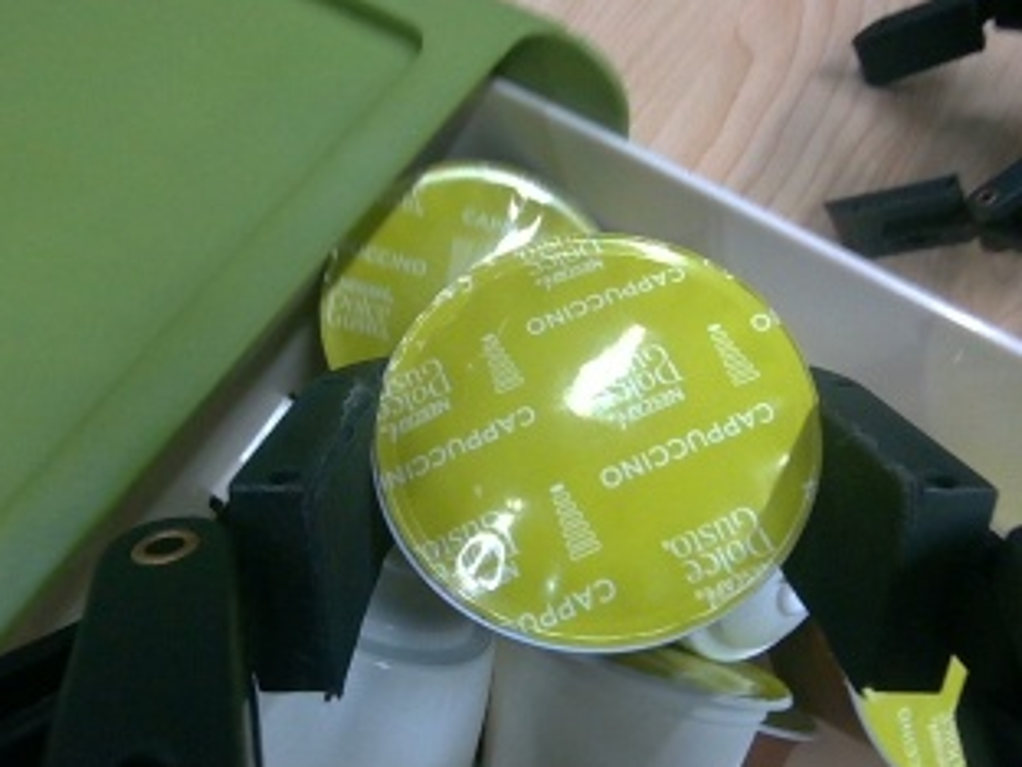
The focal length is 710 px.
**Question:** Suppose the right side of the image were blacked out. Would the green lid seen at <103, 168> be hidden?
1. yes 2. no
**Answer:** 2

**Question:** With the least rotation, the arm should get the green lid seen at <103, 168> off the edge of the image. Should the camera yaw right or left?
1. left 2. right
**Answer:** 2

